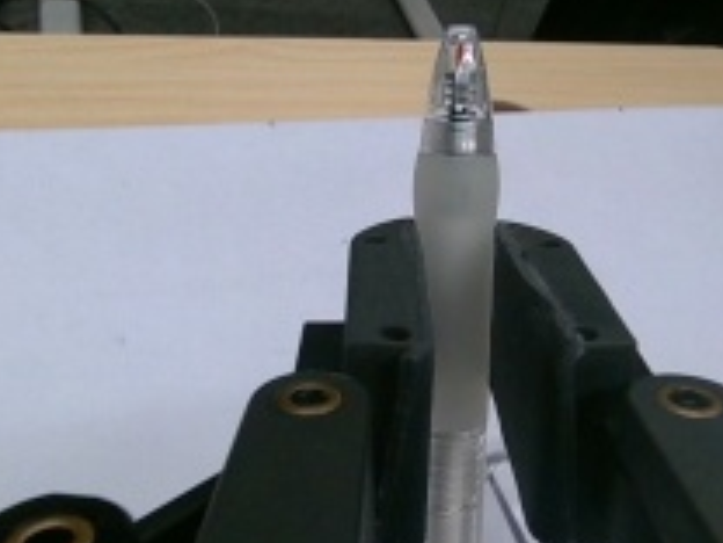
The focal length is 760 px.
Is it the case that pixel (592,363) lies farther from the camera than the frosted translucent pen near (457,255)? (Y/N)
N
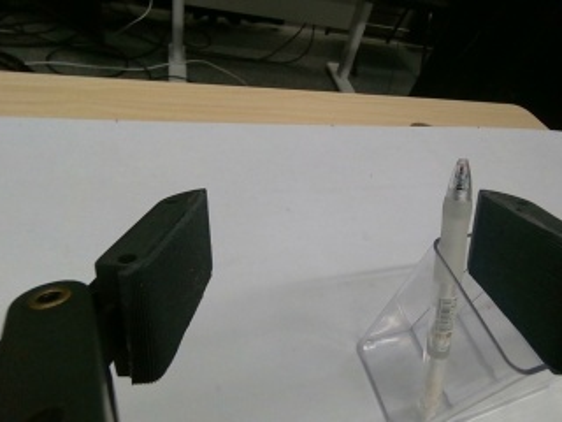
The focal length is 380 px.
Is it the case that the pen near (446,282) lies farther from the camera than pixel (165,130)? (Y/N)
N
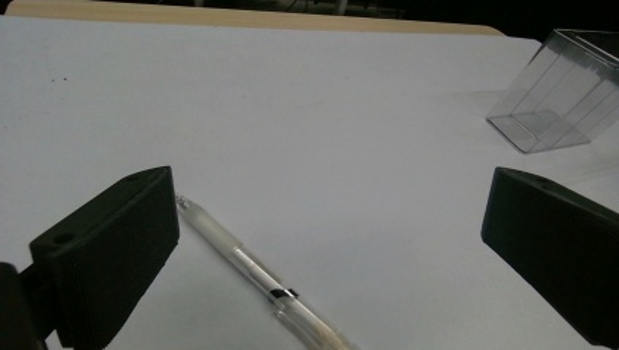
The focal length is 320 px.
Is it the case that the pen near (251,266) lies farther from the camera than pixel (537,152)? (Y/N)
N
